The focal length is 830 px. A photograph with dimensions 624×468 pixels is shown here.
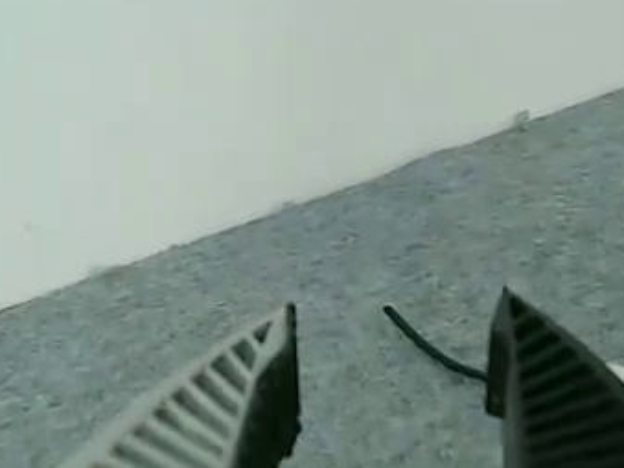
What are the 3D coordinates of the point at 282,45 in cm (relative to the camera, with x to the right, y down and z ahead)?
(-1.9, -11.9, 51.9)

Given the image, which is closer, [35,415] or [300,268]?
[35,415]

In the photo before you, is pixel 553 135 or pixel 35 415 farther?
pixel 553 135

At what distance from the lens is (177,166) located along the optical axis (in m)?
0.513

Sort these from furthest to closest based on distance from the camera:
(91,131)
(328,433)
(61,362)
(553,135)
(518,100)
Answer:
1. (518,100)
2. (553,135)
3. (91,131)
4. (61,362)
5. (328,433)

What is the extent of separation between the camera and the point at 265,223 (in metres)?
0.512

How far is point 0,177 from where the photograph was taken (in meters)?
0.466

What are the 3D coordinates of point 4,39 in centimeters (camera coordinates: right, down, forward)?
(-15.9, -10.1, 44.1)

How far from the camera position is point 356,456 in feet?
1.087

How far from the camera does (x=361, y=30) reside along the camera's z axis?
0.543 meters

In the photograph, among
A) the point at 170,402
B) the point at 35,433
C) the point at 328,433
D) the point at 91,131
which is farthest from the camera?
the point at 91,131

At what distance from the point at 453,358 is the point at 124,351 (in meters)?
0.165

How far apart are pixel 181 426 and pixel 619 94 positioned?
0.540 m

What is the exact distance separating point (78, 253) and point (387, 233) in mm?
182

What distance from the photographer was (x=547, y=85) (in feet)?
2.004

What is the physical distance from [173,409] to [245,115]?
434 millimetres

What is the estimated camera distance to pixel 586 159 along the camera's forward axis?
1.639 feet

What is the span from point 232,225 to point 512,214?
171 millimetres

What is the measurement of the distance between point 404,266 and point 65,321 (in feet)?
0.599

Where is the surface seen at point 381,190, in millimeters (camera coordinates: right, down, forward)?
(44, -27, 516)

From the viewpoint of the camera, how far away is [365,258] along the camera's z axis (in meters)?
0.454

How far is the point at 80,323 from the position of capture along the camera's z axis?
455 mm

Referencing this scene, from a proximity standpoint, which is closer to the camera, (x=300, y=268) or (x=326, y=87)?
(x=300, y=268)
